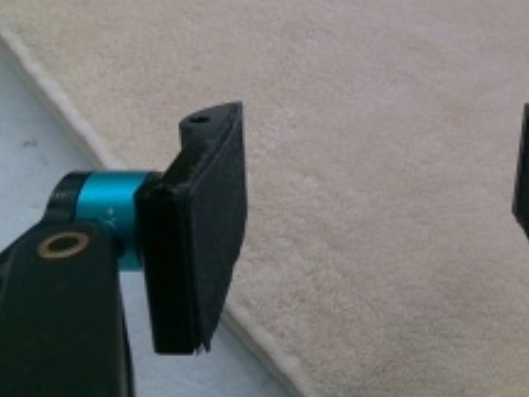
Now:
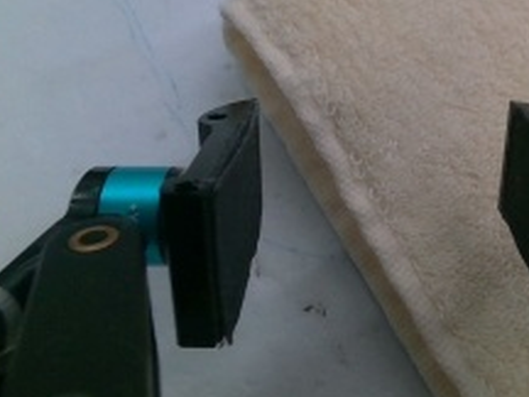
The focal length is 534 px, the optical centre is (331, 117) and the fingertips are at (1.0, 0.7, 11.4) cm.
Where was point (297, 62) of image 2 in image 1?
out of view
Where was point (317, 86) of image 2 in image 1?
[9, 18]
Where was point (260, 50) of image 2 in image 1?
out of view
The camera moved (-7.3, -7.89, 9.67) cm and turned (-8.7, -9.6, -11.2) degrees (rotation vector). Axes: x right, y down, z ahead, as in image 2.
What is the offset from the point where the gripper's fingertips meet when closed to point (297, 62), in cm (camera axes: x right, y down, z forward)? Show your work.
In image 1: out of view, so can't triangulate
Estimated depth ≈ 11.8 cm
Right of the camera = (x - centre x) * depth / focal length = (297 - 331) * 11.8 / 534 = -0.8 cm
Down from the camera = (y - centre y) * depth / focal length = (62 - 117) * 11.8 / 534 = -1.2 cm
From the fingertips = (right, down, depth) - fingertips = (-0.8, -1.2, 11.8) - (1.0, 0.7, 11.4) = (-1.8, -1.9, 0.4) cm
Between the fingers? maybe
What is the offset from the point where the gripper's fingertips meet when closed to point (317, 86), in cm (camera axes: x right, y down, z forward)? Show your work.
In image 1: (9, 18)
Lens distortion: small
With the camera's turn undone = (9, 18) rotated by (8.7, 9.6, 11.2) degrees = (140, -108)
Parallax in y = -108 - 86 = -194 px
Pixels from centre = -108 - 117 = -225 px
Depth = (focal length * move down - pixels from centre * move ahead) / parallax = (534 * (-7.89) - (-225) * 9.67) / (-194) = (-4213.26 - (-2175.75)) / (-194) = -2037.51 / (-194) = 10.5 cm
Right of the camera = (x - centre x) * depth / focal length = (317 - 331) * 10.5 / 534 = -0.3 cm
Down from the camera = (y - centre y) * depth / focal length = (86 - 117) * 10.5 / 534 = -0.6 cm
From the fingertips = (right, down, depth) - fingertips = (-0.3, -0.6, 10.5) - (1.0, 0.7, 11.4) = (-1.3, -1.3, -0.9) cm
Between the fingers? maybe
